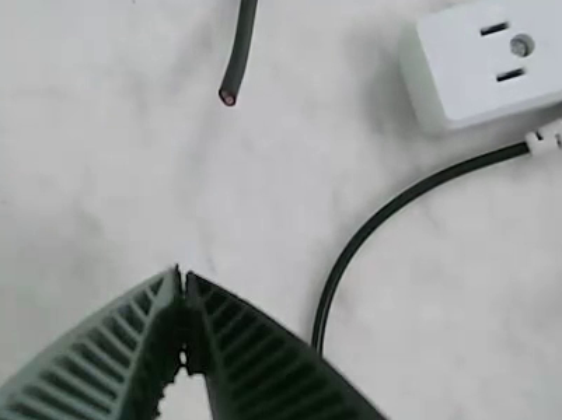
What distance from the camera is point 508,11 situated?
0.516ft

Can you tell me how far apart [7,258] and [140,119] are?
0.057 meters

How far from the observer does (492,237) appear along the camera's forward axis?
0.174 meters

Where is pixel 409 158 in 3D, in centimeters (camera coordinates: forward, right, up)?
(17.6, 3.5, 1.4)

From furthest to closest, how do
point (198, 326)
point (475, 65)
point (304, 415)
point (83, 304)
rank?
point (83, 304), point (475, 65), point (198, 326), point (304, 415)

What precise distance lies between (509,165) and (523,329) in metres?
0.043

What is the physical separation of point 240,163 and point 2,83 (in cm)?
7.8

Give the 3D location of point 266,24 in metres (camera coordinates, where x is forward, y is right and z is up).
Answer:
(0.180, -0.004, 0.054)

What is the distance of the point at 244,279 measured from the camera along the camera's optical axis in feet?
0.581

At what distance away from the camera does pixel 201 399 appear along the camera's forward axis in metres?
0.176

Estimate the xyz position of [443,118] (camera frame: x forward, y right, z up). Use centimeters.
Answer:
(15.7, 3.9, 2.2)

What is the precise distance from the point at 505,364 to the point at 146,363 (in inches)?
4.19

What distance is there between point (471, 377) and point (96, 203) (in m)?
0.112

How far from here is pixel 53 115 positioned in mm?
183

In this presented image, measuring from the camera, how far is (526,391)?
17.2 cm

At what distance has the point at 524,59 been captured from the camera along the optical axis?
0.512 feet

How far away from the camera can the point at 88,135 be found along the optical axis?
0.182m

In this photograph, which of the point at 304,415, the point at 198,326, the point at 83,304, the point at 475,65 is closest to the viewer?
the point at 304,415

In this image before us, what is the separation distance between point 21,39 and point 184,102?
55 millimetres

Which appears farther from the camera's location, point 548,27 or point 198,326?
point 548,27

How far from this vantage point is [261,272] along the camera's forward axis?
6.97 inches

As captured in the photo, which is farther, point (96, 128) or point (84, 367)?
point (96, 128)

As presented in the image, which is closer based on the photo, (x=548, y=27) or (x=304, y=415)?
(x=304, y=415)
